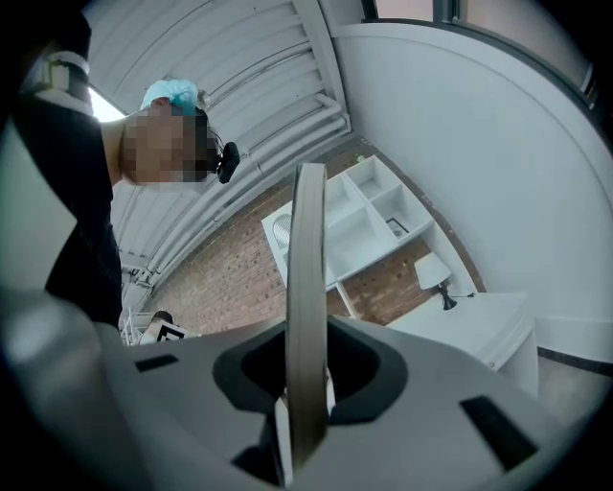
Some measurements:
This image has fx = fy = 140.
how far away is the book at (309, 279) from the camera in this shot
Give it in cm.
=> 7.7 centimetres
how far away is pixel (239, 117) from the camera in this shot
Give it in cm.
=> 109.2 centimetres
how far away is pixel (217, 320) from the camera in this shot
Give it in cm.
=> 137.3 centimetres
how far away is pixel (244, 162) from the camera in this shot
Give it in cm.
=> 118.9 centimetres
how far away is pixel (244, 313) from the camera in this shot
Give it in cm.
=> 128.4 centimetres
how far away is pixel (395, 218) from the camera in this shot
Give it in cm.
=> 99.8 centimetres
